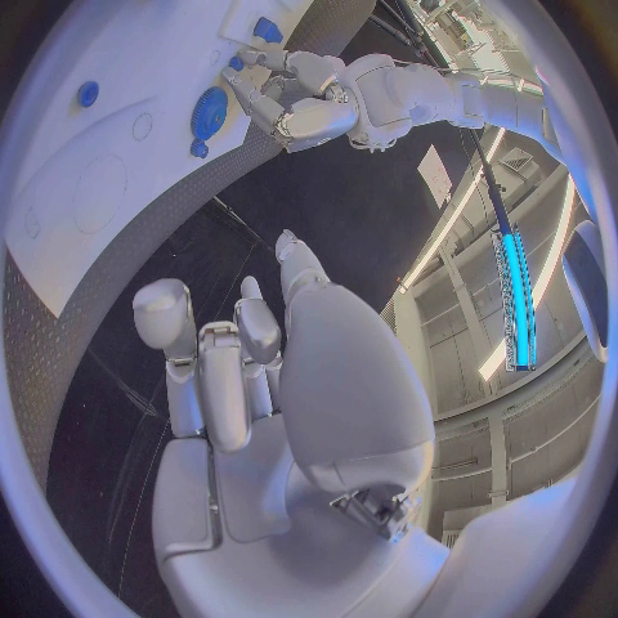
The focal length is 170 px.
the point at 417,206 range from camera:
96.0 cm
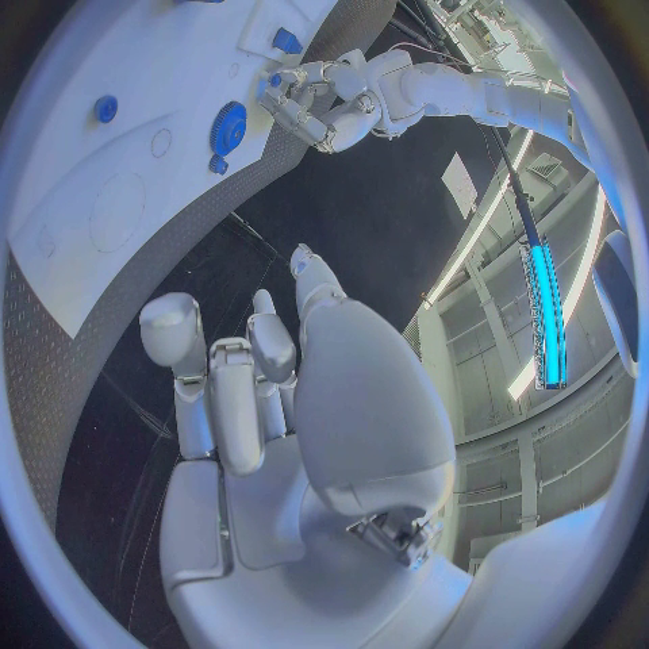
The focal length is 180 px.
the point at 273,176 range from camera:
48.0 cm
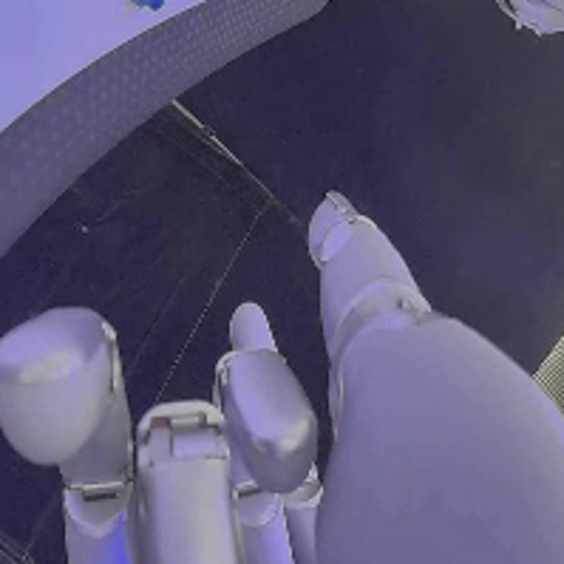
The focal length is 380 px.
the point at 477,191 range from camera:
100.0 cm
